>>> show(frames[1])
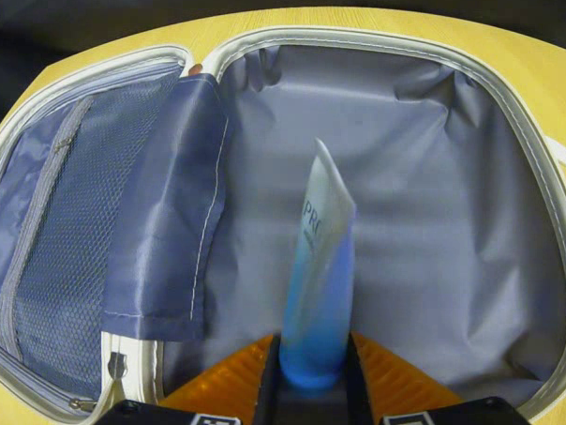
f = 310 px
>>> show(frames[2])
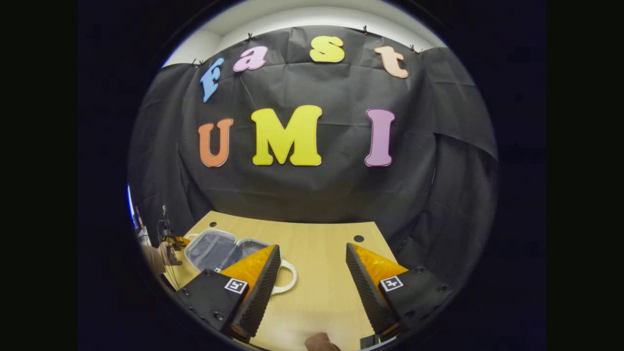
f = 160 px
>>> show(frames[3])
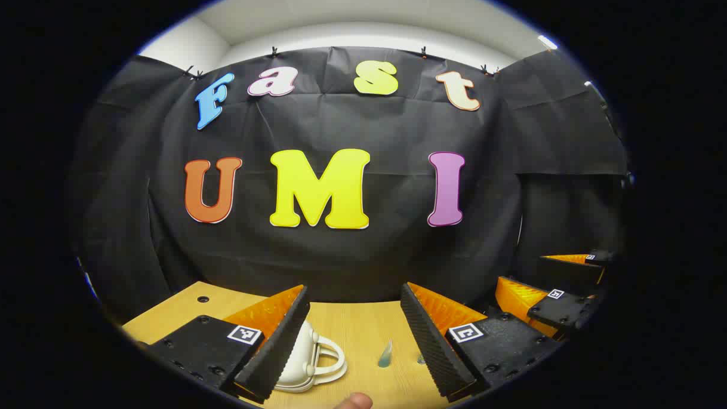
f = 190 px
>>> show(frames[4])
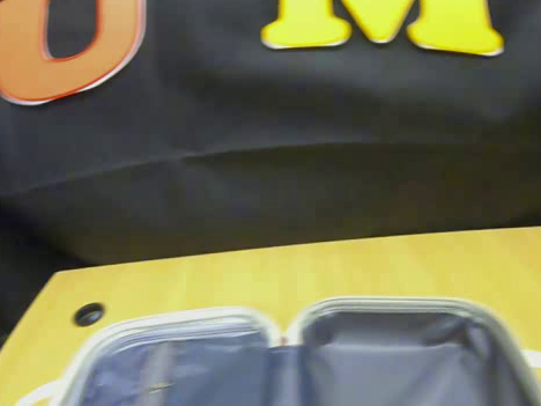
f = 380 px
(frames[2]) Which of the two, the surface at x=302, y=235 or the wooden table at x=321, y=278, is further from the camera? the surface at x=302, y=235
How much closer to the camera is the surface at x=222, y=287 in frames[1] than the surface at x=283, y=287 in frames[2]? 0.309 m
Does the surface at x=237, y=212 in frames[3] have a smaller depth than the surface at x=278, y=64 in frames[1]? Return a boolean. false
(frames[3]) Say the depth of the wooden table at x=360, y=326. around 0.498 m
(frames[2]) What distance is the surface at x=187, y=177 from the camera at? around 0.933 m
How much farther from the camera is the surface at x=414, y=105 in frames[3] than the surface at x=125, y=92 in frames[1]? 0.426 m
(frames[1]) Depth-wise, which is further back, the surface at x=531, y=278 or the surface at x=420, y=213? the surface at x=420, y=213
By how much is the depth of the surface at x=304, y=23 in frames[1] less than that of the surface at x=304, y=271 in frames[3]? 0.273 m
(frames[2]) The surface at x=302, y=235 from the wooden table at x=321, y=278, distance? around 0.297 m
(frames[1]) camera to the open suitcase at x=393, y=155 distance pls around 0.195 m
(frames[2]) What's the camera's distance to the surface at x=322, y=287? around 0.482 m
